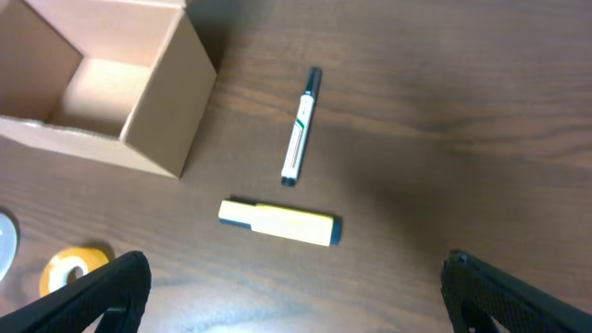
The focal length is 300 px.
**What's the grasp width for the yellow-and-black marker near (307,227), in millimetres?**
27 millimetres

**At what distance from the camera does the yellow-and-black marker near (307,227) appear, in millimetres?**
278 millimetres

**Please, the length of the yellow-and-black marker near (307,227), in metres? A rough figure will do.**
0.12 metres

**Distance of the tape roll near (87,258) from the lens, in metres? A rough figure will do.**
0.29 metres

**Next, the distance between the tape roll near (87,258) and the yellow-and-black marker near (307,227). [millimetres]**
214 millimetres

